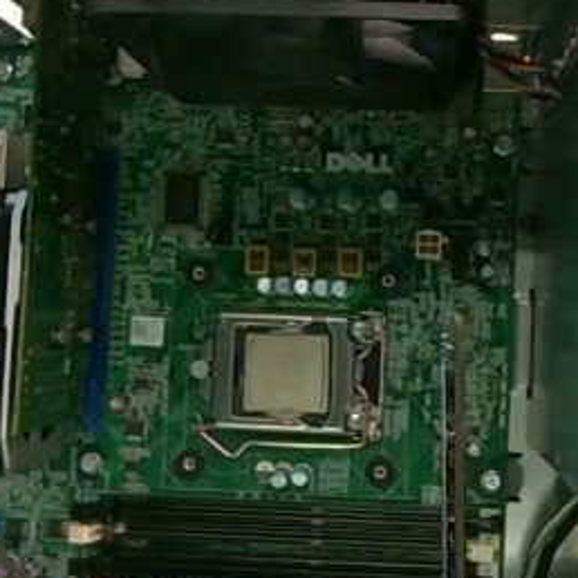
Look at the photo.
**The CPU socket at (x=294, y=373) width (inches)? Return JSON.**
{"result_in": 1.8}

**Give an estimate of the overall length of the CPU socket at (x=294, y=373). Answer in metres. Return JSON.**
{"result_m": 0.066}

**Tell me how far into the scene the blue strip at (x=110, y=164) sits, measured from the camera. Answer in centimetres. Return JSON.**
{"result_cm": 35.0}

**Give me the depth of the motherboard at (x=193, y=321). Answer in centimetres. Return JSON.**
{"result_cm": 35.0}

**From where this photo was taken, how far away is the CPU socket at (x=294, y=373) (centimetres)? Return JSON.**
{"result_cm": 34.3}

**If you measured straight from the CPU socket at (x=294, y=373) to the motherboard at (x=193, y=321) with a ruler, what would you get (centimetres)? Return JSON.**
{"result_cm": 4.6}

